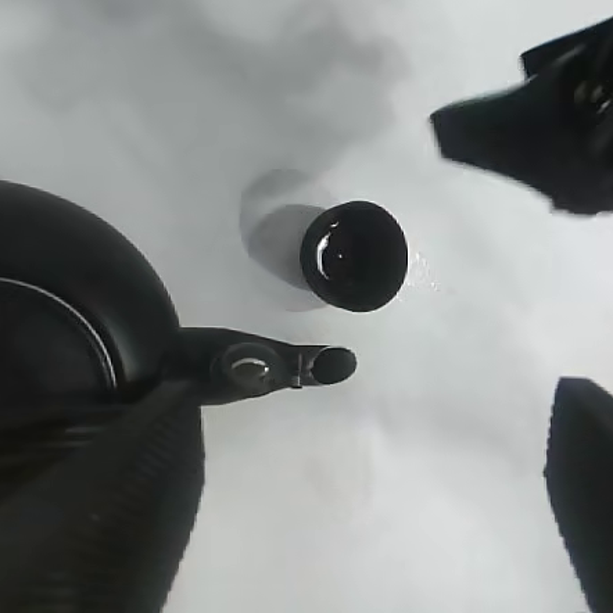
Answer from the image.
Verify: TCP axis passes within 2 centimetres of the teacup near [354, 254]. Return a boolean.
false

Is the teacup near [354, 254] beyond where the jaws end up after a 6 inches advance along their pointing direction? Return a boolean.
true

